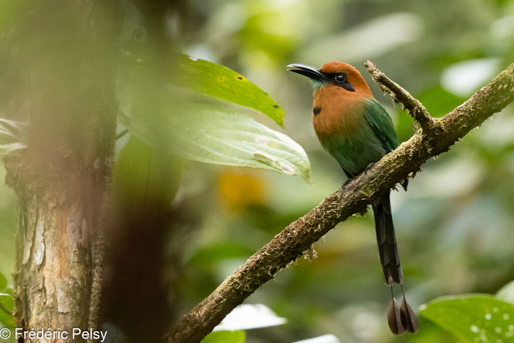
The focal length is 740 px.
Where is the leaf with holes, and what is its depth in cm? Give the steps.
Pixel: (222, 85)
Endpoints: (173, 63), (283, 111)
Apparent size = √((283 - 173)² + (111 - 63)²) = 120 px
Real size ≈ 10.7 cm
Distance from the camera = focal length · real size / apparent size = 740 · 10.7 / 120 = 66.0 cm
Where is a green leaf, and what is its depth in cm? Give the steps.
Pixel: (220, 138)
Endpoints: (120, 116), (308, 159)
Apparent size = √((308 - 120)² + (159 - 116)²) = 193 px
Real size ≈ 16.6 cm
Distance from the camera = focal length · real size / apparent size = 740 · 16.6 / 193 = 63.6 cm
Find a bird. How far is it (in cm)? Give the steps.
Pixel: (356, 153)
Endpoints: (331, 63), (413, 333)
Apparent size = √((413 - 331)² + (333 - 63)²) = 282 px
Real size ≈ 33.9 cm
Distance from the camera = focal length · real size / apparent size = 740 · 33.9 / 282 = 89.0 cm
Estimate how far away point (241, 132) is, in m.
0.658
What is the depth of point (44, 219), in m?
0.596
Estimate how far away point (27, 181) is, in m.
0.606
